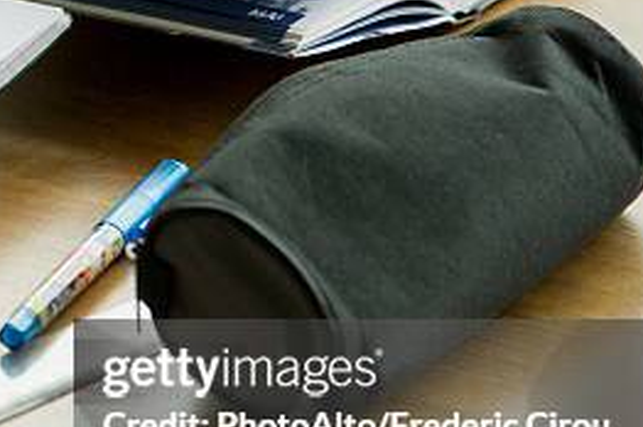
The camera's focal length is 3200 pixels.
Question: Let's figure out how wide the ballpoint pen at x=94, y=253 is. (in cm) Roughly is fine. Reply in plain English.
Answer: Maybe 1 cm.

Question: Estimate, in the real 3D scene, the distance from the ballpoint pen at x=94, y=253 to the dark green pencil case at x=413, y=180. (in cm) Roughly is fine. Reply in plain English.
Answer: The distance is about 11 cm.

